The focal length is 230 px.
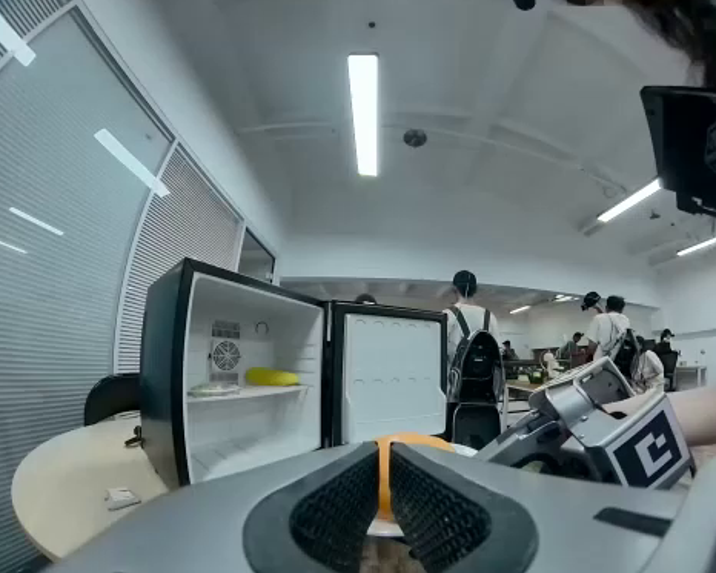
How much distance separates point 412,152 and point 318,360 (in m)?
3.036

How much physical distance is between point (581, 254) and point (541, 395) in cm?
479.1

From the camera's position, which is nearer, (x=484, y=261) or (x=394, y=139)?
(x=394, y=139)

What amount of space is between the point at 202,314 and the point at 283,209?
299.0 centimetres

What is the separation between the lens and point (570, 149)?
85.28 inches

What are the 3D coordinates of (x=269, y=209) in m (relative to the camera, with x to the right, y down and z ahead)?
(-1.119, -0.989, 2.890)

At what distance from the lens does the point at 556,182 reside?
2.700 meters

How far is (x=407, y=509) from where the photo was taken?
0.229 ft

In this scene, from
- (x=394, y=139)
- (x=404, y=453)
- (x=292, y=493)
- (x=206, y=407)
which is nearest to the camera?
(x=292, y=493)

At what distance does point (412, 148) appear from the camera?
108.65 inches

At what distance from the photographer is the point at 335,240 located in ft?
10.857

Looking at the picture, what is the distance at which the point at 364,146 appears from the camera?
2005 mm

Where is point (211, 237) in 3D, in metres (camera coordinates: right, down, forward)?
(-1.249, -0.447, 1.857)

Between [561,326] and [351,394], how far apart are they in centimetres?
532.9

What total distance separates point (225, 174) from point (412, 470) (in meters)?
2.565

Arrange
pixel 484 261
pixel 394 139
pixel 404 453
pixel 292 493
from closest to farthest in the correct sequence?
pixel 292 493 < pixel 404 453 < pixel 394 139 < pixel 484 261

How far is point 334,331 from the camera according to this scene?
64.8 centimetres

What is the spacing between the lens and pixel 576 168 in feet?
7.323

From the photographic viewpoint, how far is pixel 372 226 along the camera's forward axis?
10.847ft

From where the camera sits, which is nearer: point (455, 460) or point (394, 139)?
point (455, 460)

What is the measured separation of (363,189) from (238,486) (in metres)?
3.708

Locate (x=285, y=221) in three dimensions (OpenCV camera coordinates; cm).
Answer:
(-104.2, -93.4, 330.0)

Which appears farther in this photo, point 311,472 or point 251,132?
point 251,132
